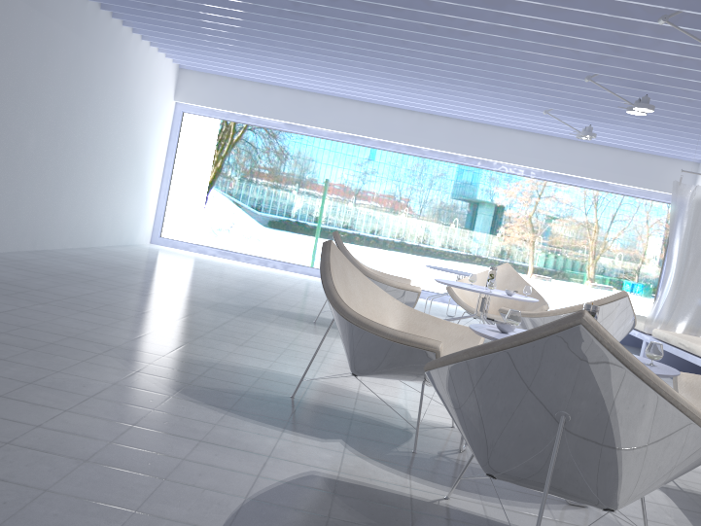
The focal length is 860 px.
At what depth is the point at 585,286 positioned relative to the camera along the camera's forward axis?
43.7 ft

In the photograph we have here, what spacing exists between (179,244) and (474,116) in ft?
14.4

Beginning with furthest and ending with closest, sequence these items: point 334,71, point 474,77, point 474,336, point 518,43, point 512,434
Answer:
point 334,71, point 474,77, point 518,43, point 474,336, point 512,434

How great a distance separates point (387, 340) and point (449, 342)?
765 millimetres

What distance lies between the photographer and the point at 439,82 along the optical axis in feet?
29.9

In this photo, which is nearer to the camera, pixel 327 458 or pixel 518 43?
pixel 327 458

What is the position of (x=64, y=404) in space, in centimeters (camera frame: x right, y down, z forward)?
(-105, 52, 311)

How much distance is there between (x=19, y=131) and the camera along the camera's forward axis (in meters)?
7.31

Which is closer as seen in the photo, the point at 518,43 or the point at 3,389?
the point at 3,389

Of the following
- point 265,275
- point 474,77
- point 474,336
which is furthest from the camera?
point 265,275

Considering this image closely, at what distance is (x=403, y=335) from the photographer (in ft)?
11.1

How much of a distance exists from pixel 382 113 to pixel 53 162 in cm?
487

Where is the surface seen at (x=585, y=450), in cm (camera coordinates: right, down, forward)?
(63, 50, 234)

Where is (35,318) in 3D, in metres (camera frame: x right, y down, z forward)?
(-1.74, 0.31, 4.67)

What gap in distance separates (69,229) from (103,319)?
4.14 metres

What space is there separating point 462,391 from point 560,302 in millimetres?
11265

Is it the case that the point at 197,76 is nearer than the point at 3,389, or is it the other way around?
the point at 3,389

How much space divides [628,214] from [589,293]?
4.32 ft

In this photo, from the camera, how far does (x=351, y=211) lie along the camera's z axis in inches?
530

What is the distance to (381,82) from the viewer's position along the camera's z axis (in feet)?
32.2

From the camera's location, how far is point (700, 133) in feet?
30.6

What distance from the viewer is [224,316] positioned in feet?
20.5

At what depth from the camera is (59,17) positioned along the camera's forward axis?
25.2ft
